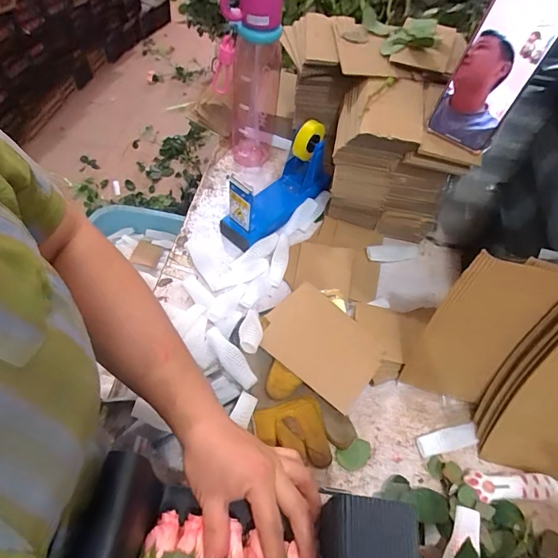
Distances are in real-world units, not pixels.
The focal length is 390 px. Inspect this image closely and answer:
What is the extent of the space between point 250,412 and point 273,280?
0.188 meters

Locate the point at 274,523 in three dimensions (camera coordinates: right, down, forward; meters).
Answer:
(-0.004, 0.187, 0.297)

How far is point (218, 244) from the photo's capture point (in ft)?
1.964

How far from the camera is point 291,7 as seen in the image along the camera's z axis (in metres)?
0.806

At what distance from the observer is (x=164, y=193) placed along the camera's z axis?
5.860ft

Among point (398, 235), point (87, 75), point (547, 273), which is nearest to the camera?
point (547, 273)

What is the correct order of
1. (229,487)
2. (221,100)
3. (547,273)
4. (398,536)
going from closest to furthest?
(398,536) → (229,487) → (547,273) → (221,100)

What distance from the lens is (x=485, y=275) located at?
14.85 inches

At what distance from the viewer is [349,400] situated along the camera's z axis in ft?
1.508

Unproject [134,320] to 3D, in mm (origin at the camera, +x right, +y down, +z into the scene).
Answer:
(-123, 35, 331)

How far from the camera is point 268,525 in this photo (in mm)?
296

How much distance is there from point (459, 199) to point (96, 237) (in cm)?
48.4

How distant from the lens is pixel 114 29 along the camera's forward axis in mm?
2359

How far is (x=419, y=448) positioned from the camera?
0.460 meters

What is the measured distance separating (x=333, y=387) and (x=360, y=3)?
83.2 centimetres

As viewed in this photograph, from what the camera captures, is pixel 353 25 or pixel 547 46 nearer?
pixel 547 46

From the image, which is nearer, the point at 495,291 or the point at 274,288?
the point at 495,291

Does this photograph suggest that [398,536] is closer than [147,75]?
Yes

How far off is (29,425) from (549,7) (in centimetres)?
54.4

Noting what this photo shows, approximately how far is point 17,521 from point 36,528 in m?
0.013

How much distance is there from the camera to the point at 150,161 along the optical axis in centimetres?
192.0

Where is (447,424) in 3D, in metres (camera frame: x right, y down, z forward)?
(0.207, 0.179, 0.478)

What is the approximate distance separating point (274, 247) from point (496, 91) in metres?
0.338
